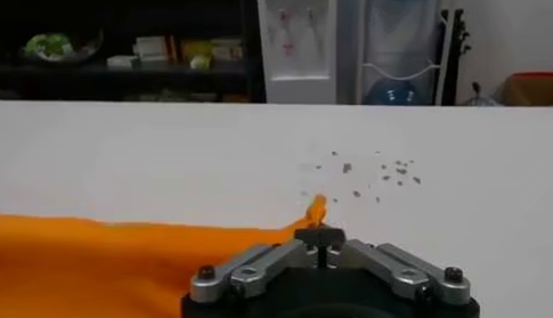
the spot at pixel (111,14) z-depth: 186.2 cm
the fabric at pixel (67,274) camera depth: 27.0 cm
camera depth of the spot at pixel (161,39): 178.5 cm
